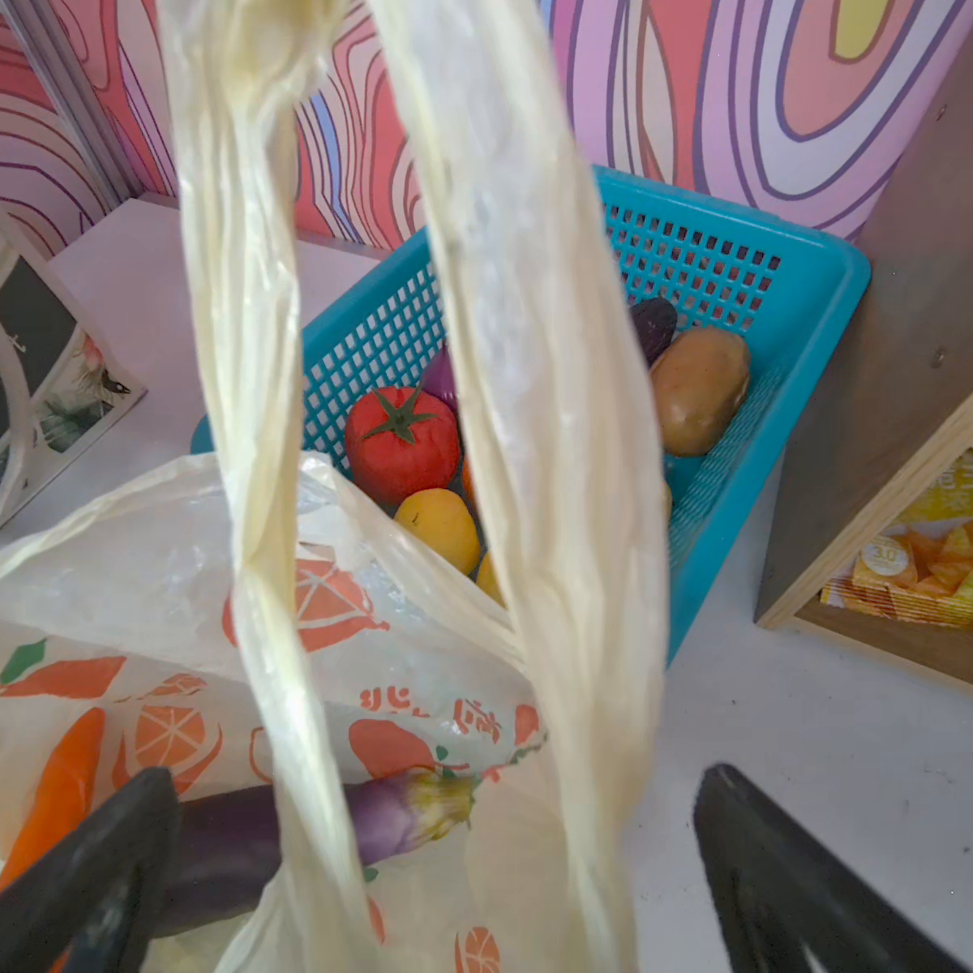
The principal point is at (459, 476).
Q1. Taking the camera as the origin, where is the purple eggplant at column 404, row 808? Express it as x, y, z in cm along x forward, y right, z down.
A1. (23.8, -1.4, 13.3)

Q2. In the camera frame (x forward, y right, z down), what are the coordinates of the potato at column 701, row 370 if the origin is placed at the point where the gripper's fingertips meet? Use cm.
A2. (26.2, 17.6, -12.1)

